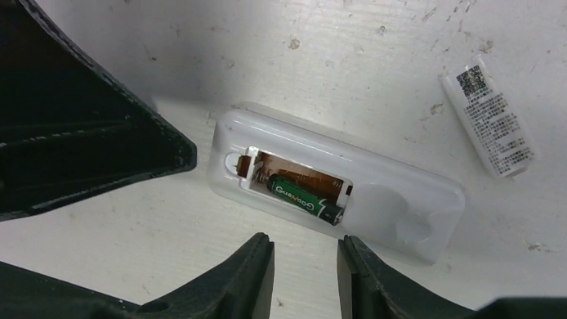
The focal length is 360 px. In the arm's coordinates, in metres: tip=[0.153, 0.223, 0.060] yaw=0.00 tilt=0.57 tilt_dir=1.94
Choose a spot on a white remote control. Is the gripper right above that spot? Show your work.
White remote control: pixel (393, 204)
Going straight down, the gripper lands at: (319, 212)
Gap right in the image ≈ 0.035 m
Gap up in the image ≈ 0.005 m
Image right, in the arm's axes = (cos(yaw), sin(yaw)) = (cos(0.00), sin(0.00)) = (1.000, 0.000)
Image up, in the arm's axes = (-sin(yaw), cos(yaw)) = (0.000, 1.000)
Move = gap right * image right + gap up * image up = 0.035 * (1.000, 0.000) + 0.005 * (0.000, 1.000) = (0.035, 0.005) m
Goal = tip + move = (0.153, 0.223) + (0.035, 0.005) = (0.188, 0.228) m
Length of the move = sqrt(0.035^2 + 0.005^2) = 0.035 m
Lined up (within 0.02 m)? 0.035 >= 0.02, so no
